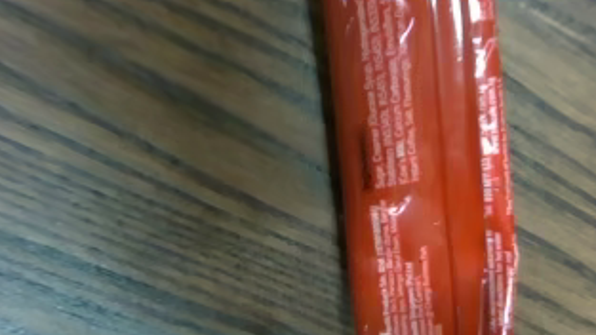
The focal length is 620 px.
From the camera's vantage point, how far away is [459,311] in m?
0.11

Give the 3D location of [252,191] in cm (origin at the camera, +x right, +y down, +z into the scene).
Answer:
(-0.8, 0.4, 11.0)

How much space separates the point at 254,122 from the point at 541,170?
5.5 centimetres

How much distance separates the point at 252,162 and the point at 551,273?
0.207 feet

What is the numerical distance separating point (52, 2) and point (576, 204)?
0.10 metres

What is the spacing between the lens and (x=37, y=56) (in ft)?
0.34

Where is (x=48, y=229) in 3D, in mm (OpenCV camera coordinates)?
(-42, 11, 108)

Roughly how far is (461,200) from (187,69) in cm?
5.1

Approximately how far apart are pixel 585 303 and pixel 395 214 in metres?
0.05

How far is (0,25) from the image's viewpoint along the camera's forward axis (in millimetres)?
103

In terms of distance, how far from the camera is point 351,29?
100 mm

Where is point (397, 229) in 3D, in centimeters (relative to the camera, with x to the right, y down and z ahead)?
(1.7, 1.1, 10.5)

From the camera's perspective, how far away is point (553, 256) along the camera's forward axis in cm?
11.8

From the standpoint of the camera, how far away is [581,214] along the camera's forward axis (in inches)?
4.60

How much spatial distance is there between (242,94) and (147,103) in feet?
0.05

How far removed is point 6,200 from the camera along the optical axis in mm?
107

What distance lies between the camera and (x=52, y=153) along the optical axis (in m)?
0.11

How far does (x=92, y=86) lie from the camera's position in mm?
105
